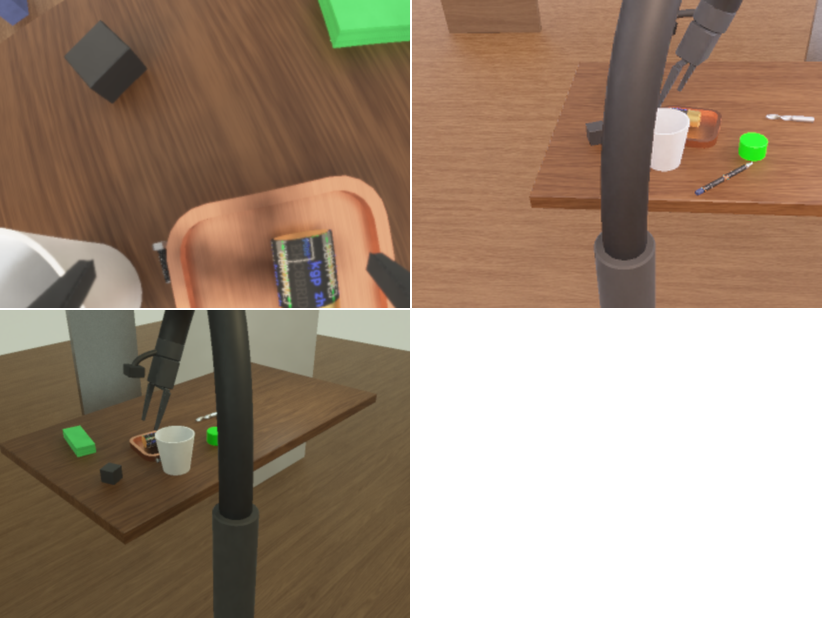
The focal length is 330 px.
Estimate the distance from the camera to the battery at x=308, y=290.
(A) 8.7 in (B) 5.7 in
Answer: (B) 5.7 in
Compute the depth of the tray at x=245, y=297 in camera coordinates.
(A) 7.1 in (B) 3.8 in
Answer: (A) 7.1 in
What's the depth of the block at x=104, y=63 in this frame?
(A) 7.3 in (B) 29.7 in (C) 60.1 in (D) 14.7 in
Answer: (A) 7.3 in
Between the bolt at x=162, y=258 and the spot at pixel x=8, y=59, which is further from where the shot was taken?
(A) the bolt at x=162, y=258 (B) the spot at pixel x=8, y=59
Answer: (B) the spot at pixel x=8, y=59
How far into the scene is the cup at x=20, y=276, counting from the camera?
(A) 19.2 in (B) 11.2 in (C) 33.1 in (D) 6.5 in
Answer: (D) 6.5 in
